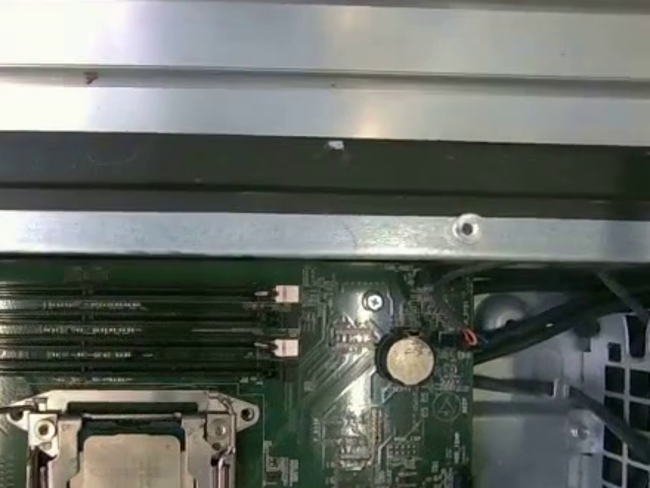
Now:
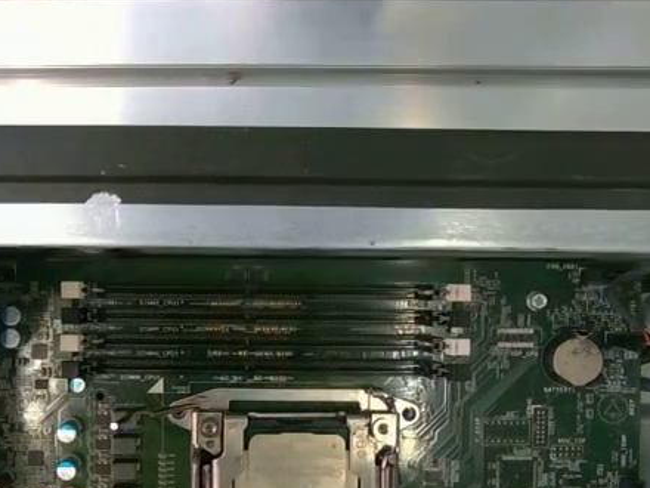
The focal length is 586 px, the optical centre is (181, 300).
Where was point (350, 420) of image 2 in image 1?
[186, 421]
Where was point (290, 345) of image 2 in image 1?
[128, 346]
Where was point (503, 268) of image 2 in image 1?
[340, 269]
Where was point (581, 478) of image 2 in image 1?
[416, 475]
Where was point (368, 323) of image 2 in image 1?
[206, 324]
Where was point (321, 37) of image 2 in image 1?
[173, 38]
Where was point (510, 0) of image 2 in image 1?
[359, 6]
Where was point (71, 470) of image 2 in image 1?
out of view
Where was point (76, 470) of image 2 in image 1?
out of view
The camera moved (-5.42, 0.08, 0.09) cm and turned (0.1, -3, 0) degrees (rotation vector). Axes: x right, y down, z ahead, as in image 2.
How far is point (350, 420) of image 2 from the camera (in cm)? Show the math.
Match in image 1: (186, 421)
Lens distortion: small
Corrected for the turn = (186, 421) rotated by (-0.1, 3, 0) degrees = (217, 422)
Shift in x = 217 - 350 = -133 px
Pixels from centre = 217 - 181 = 36 px
Depth = (focal length * move right - pixels from centre * move ahead) / shift = (586 * (-5.42) - 36 * 0.09) / (-133) = (-3176.12 - 3.24) / (-133) = -3179.36 / (-133) = 23.9 cm
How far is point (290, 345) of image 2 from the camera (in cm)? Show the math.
Match in image 1: (128, 346)
Lens distortion: small
Corrected for the turn = (128, 346) rotated by (-0.1, 3, 0) degrees = (159, 347)
Shift in x = 159 - 290 = -131 px
Pixels from centre = 159 - 181 = -22 px
Depth = (focal length * move right - pixels from centre * move ahead) / shift = (586 * (-5.42) - (-22) * 0.09) / (-131) = (-3176.12 - (-1.98)) / (-131) = -3174.14 / (-131) = 24.2 cm
